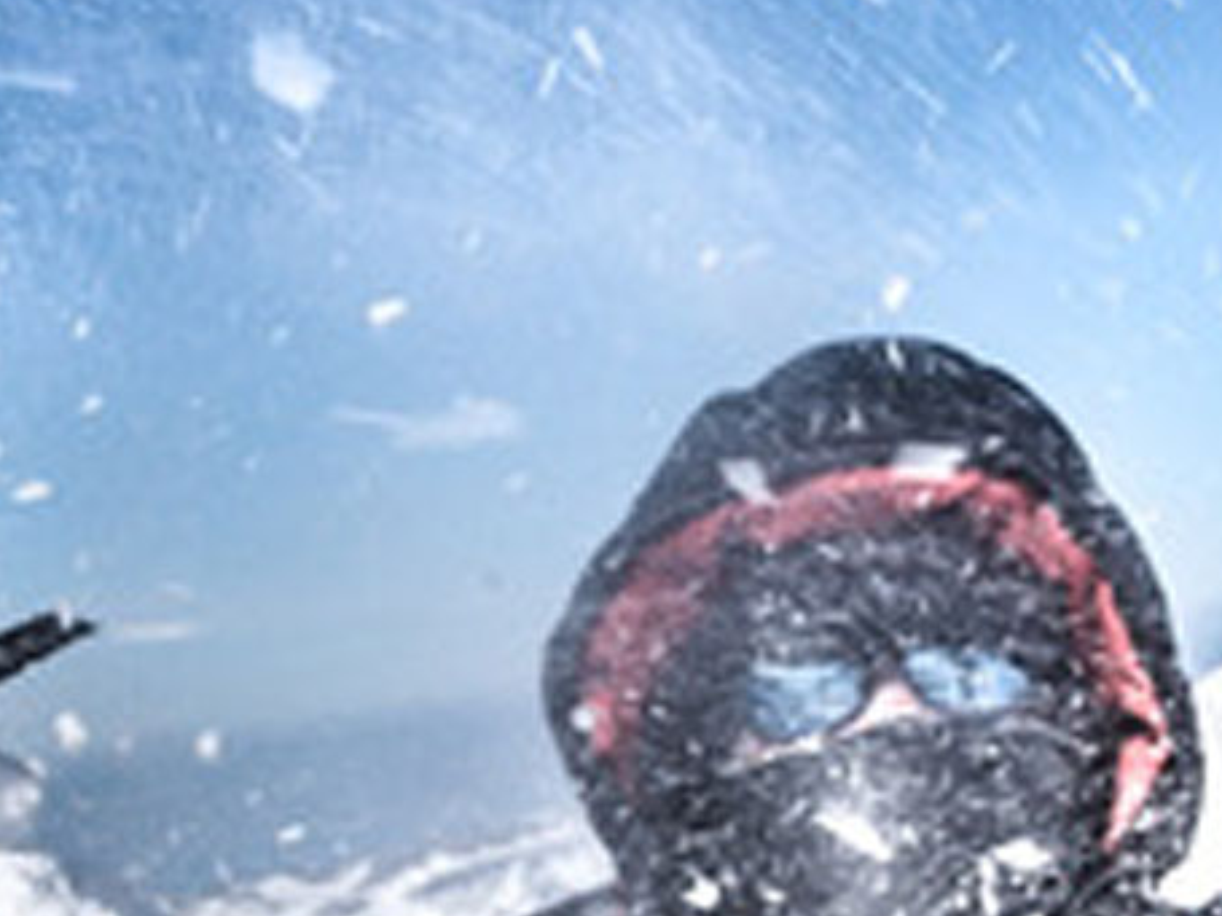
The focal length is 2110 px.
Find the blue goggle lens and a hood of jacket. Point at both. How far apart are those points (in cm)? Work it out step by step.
Blue goggle lens: pixel (855, 680), depth ≈ 105.1 cm
Hood of jacket: pixel (828, 490), depth ≈ 105.8 cm
Gap in the image plane ≈ 9.6 cm
Depth gap = 105.8 - 105.1 = 0.7 cm
Straight-line distance = sqrt(gap in the image plane^2 + depth gap^2) = sqrt(9.6^2 + 0.7^2) = 9.6 cm
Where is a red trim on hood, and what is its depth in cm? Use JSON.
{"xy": [858, 511], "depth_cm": 106.2}
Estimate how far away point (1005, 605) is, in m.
1.043
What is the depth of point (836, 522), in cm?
106.4
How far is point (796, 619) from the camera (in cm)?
105.9
